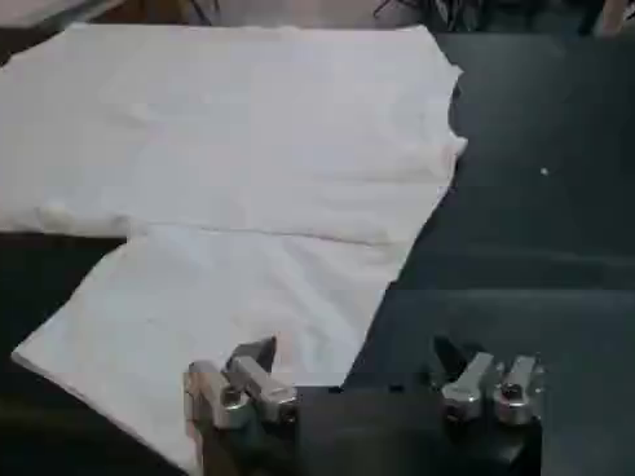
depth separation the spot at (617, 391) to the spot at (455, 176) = 15.4 cm.
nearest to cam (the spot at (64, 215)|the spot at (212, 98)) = The spot at (64, 215).
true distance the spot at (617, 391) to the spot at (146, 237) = 31.6 cm.
